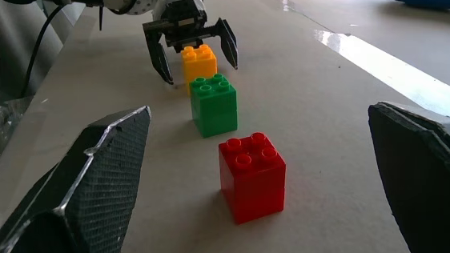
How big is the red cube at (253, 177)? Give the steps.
Actual size ~ 4.8 cm
Endpoints: (241, 138), (265, 216)
Size in pixels = sqrt((265 - 241)**2 + (216 - 138)**2) = 82 px
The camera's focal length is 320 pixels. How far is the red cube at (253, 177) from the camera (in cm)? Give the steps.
Distance = focal length * actual size / size in pixels = 320 * 4.8 / 82 = 18.7 cm
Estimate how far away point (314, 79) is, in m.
0.334
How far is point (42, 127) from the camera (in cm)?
27.9
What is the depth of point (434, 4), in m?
0.531
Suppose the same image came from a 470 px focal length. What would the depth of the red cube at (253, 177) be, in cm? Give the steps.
Distance = focal length * actual size / size in pixels = 470 * 4.8 / 82 = 27.5 cm
